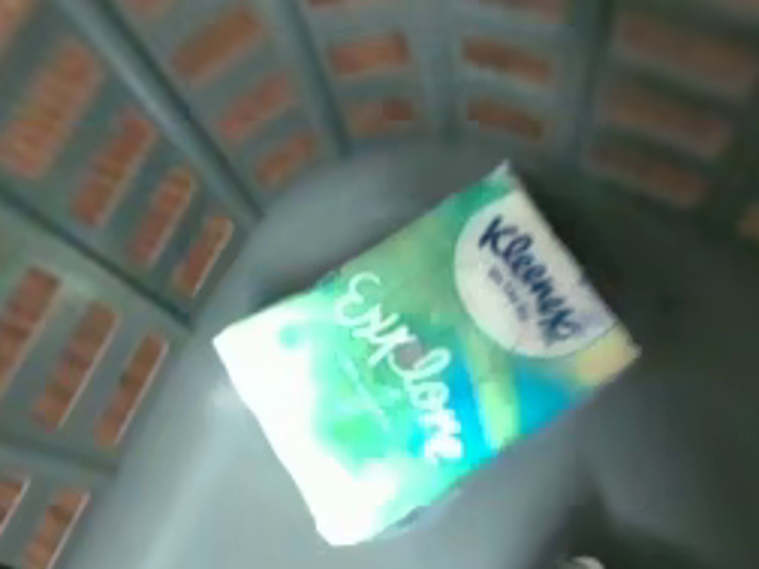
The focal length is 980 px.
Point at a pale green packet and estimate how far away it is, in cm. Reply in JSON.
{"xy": [453, 338], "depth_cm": 19.3}
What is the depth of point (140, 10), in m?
0.155
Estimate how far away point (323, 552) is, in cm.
21.8
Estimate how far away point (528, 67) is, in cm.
18.8
